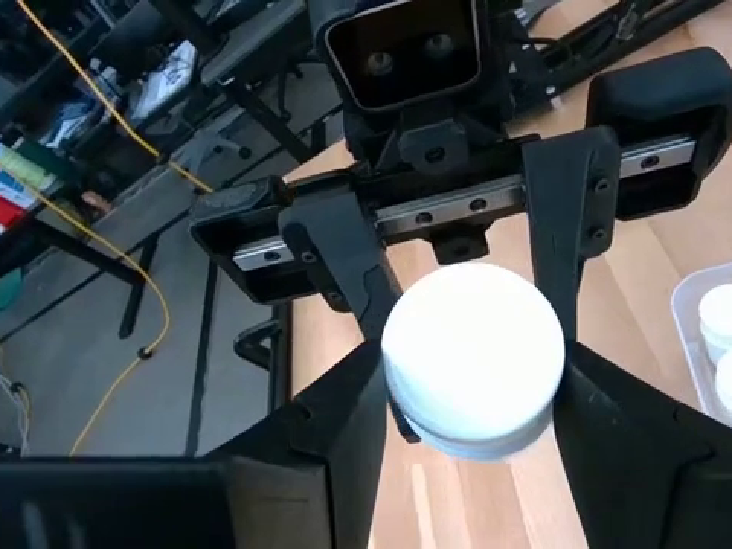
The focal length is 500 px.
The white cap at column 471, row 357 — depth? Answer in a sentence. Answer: From the viewpoint of this photo, the white cap at column 471, row 357 is 9 centimeters away.
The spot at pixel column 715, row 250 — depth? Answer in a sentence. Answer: From the viewpoint of this photo, the spot at pixel column 715, row 250 is 39 centimeters away.
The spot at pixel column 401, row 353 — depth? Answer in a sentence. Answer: From the viewpoint of this photo, the spot at pixel column 401, row 353 is 10 centimeters away.
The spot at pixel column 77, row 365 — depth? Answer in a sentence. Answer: From the viewpoint of this photo, the spot at pixel column 77, row 365 is 319 centimeters away.
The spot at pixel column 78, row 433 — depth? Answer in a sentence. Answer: From the viewpoint of this photo, the spot at pixel column 78, row 433 is 275 centimeters away.
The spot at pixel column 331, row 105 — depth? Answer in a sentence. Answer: From the viewpoint of this photo, the spot at pixel column 331, row 105 is 297 centimeters away.
